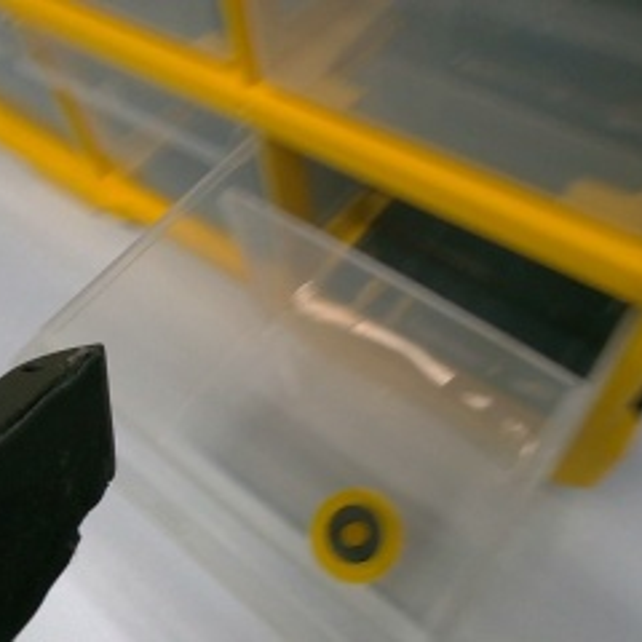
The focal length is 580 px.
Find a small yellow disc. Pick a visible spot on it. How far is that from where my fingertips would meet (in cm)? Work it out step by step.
Where the fingertips would meet: pixel (382, 354), depth ≈ 11.2 cm
Small yellow disc: pixel (359, 528), depth ≈ 18.6 cm
Forward = object depth - fingertip depth = 18.6 - 11.2 = 7.4 cm
Right of the fingertips ≈ -0.1 cm
Down from the fingertips ≈ 6.0 cm
Distance = √(forward² + right² + down²) = √(7.4² + (-0.1)² + 6.0²) = 9.5 cm
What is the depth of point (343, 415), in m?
0.24
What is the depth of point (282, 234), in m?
0.17
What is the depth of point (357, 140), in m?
0.15
